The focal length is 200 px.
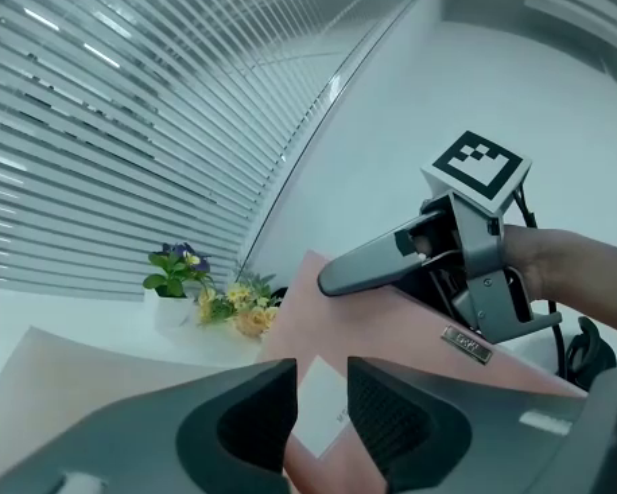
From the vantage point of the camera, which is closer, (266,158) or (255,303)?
(255,303)

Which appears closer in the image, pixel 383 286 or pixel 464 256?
pixel 464 256

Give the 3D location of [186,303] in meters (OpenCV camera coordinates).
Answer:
(-0.207, 0.093, 0.313)

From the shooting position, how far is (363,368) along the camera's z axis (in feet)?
0.28

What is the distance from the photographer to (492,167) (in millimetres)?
108

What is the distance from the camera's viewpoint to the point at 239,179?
0.46 metres

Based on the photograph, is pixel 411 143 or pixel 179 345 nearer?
pixel 179 345

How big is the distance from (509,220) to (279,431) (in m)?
0.78

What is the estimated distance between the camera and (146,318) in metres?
0.29

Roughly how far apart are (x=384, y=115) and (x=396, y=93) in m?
0.12

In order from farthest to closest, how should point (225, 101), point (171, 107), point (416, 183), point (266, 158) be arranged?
1. point (416, 183)
2. point (266, 158)
3. point (225, 101)
4. point (171, 107)

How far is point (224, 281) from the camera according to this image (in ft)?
1.75

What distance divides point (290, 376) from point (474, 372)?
12.7 cm

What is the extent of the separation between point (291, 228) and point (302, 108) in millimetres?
344

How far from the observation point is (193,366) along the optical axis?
0.645ft

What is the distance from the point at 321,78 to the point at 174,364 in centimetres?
71.4

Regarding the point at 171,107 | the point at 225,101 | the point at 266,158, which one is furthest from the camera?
the point at 266,158

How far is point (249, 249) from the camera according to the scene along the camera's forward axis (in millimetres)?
528

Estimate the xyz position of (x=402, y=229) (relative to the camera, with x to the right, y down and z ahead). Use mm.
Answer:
(66, -13, 135)

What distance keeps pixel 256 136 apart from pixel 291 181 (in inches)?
5.61

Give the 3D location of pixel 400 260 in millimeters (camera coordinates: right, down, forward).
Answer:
(62, 9, 129)

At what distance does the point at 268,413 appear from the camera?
0.240 ft

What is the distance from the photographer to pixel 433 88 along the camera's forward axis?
0.61 metres
